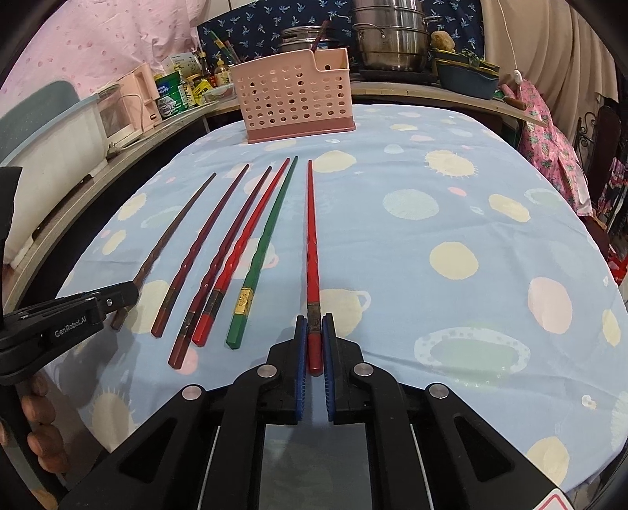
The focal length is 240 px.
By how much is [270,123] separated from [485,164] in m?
0.328

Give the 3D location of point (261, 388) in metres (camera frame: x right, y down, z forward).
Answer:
(-0.016, 0.038, 0.066)

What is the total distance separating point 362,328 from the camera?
0.128 metres

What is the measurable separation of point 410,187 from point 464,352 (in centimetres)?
16.0

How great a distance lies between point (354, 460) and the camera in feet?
0.267

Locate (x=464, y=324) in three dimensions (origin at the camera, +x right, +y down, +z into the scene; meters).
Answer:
(0.085, 0.034, 0.116)

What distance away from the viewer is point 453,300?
128 millimetres

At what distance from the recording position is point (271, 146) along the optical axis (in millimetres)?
337

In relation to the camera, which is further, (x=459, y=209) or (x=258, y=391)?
(x=459, y=209)

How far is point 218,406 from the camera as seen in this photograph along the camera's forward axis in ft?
0.199

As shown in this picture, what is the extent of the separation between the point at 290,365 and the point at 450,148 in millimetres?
330

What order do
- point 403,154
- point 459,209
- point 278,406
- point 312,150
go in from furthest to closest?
point 312,150
point 403,154
point 459,209
point 278,406

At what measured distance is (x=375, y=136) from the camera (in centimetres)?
31.2

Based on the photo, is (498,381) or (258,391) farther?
(498,381)

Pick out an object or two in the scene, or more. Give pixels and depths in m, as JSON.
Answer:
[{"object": "blue basin", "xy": [467, 81], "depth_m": 0.482}]

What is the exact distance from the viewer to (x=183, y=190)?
0.290 meters

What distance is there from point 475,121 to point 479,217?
411 millimetres

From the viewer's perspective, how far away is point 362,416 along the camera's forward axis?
0.199 ft
